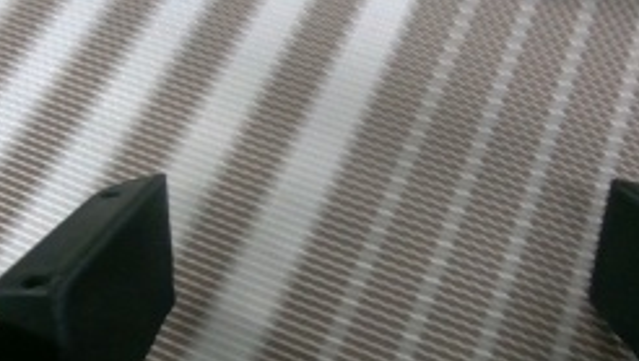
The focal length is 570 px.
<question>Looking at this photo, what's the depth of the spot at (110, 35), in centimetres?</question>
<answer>That's 13.2 cm.</answer>
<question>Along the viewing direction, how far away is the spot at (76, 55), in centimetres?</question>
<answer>About 13.1 cm from the camera.</answer>
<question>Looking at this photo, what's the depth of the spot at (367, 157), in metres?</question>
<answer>Around 0.117 m.</answer>
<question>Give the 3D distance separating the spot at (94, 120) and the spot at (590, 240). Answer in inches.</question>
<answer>Around 4.1 in.</answer>
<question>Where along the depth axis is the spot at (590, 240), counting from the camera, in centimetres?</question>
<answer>10.8 cm, roughly.</answer>
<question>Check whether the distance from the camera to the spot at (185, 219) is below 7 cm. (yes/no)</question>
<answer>No</answer>
